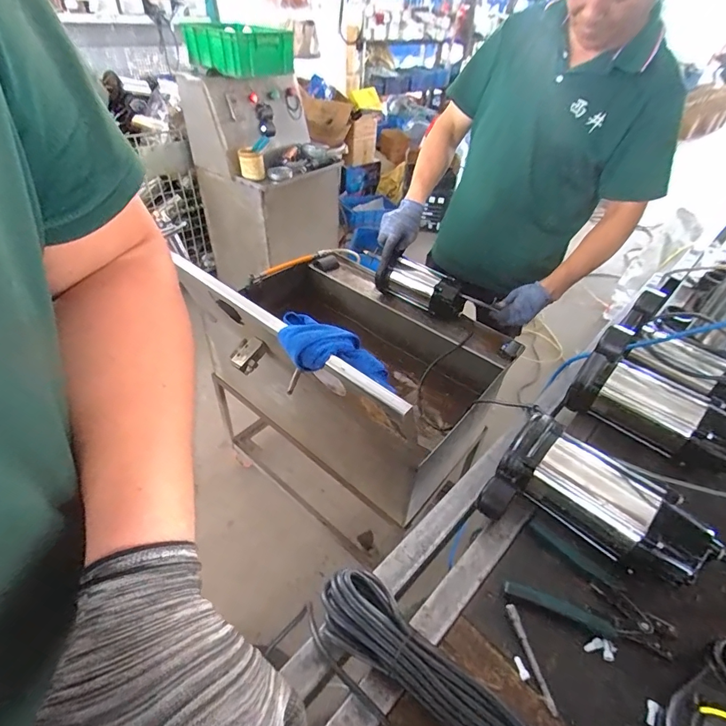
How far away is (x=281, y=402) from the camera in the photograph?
102.1 cm

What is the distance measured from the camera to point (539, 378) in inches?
73.97

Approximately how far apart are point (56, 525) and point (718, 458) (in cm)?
79.5

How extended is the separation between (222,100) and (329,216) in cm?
59.7

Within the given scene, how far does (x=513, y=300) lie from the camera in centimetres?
101.8

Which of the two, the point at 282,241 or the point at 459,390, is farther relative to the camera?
the point at 282,241

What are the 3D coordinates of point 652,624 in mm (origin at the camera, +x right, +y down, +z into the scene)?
(329, 297, 473)

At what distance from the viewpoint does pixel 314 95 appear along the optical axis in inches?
98.47

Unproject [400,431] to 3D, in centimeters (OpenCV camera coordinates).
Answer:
(6.3, 11.4, 69.6)

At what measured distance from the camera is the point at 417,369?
119.1 cm

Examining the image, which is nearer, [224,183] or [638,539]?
[638,539]

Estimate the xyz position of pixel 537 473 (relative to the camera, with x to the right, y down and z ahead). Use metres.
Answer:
(0.235, 0.148, 0.562)

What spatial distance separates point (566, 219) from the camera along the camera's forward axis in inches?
42.09

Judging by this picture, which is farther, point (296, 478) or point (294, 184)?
point (294, 184)

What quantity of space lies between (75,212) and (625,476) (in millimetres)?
626

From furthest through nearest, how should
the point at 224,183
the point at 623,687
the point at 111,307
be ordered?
1. the point at 224,183
2. the point at 623,687
3. the point at 111,307

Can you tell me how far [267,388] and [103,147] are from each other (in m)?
0.793

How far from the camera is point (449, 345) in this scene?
3.524 ft

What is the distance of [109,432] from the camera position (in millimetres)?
257

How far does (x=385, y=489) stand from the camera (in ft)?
2.903

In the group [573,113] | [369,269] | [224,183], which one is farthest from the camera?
[224,183]

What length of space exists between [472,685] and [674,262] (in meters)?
1.305

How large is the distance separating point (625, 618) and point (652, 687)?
63 millimetres
